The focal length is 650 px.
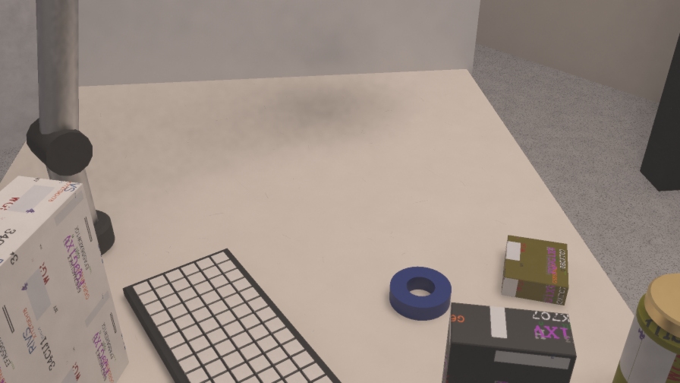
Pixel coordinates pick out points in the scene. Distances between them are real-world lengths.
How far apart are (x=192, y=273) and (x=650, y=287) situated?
0.475 metres

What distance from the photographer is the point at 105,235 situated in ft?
2.617

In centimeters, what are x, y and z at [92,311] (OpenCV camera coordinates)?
(-22.0, 10.6, 58.3)

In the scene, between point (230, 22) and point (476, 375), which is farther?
point (230, 22)

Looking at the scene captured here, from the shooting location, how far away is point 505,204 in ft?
2.944

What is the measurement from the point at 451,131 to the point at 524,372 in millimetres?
642

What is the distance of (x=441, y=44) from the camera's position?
125.6 centimetres

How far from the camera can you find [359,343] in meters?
0.684

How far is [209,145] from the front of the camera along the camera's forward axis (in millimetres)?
1037

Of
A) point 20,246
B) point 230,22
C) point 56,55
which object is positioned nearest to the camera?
point 20,246

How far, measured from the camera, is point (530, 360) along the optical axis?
46.9 cm

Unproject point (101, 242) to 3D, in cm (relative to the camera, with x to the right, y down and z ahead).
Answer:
(-29.0, 6.2, 79.5)

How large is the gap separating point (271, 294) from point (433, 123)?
0.481 m

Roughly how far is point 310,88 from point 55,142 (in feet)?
1.916

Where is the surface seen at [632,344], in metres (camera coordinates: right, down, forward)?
(0.248, 0.130, 0.555)

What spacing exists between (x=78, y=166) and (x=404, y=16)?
2.296 ft

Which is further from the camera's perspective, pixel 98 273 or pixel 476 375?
pixel 98 273

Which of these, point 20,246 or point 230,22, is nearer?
point 20,246

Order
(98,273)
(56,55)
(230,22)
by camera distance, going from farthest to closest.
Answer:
1. (230,22)
2. (56,55)
3. (98,273)

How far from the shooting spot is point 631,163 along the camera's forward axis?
8.669 ft

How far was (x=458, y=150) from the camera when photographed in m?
1.022

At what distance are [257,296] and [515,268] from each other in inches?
11.48

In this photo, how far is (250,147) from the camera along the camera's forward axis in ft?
3.380
